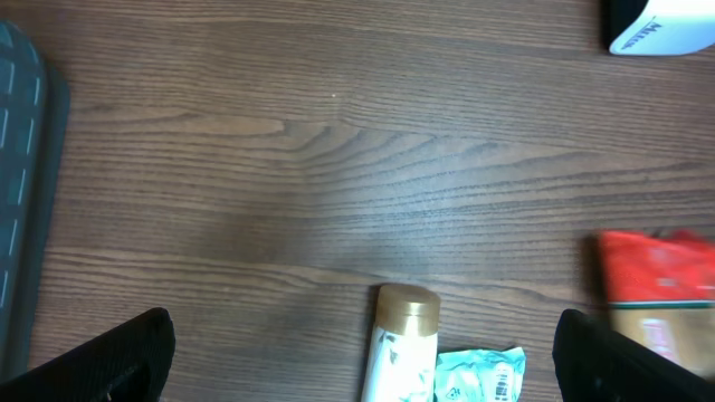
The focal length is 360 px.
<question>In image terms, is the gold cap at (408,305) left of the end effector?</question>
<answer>no</answer>
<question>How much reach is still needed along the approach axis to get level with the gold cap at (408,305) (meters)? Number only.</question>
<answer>0.131</answer>
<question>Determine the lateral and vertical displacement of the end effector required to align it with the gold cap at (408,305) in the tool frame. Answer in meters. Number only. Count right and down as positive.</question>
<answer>0.036, 0.109</answer>
